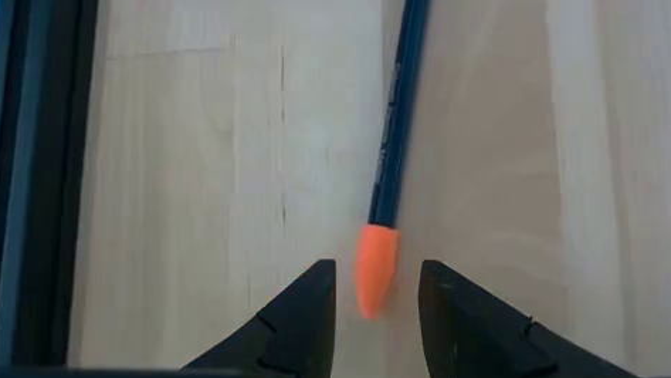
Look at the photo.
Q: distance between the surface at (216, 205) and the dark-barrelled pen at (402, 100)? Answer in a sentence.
They're about 64 millimeters apart.
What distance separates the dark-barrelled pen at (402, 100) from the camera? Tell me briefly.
136 millimeters.
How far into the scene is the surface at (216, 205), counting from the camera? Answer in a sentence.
It's roughly 142 millimeters from the lens.
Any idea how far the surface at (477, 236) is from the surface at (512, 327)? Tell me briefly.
Approximately 58 millimeters.
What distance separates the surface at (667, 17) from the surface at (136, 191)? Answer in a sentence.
That's roughly 164 millimeters.
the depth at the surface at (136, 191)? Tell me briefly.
Around 148 millimeters.
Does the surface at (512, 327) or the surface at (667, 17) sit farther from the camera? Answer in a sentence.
My answer is the surface at (667, 17).
